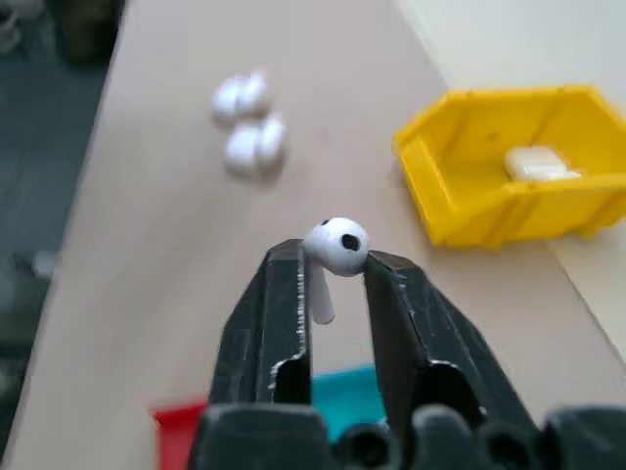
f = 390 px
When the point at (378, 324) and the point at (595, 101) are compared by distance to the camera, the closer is the point at (378, 324).
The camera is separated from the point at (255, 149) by 33.2 cm.
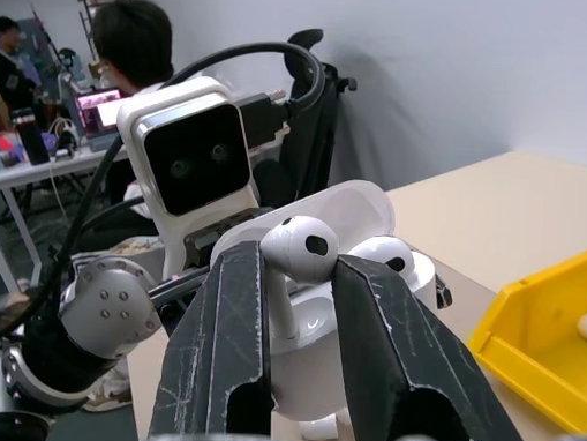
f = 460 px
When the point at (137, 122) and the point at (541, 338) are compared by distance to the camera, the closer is the point at (137, 122).
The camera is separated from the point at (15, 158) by 159.6 cm.
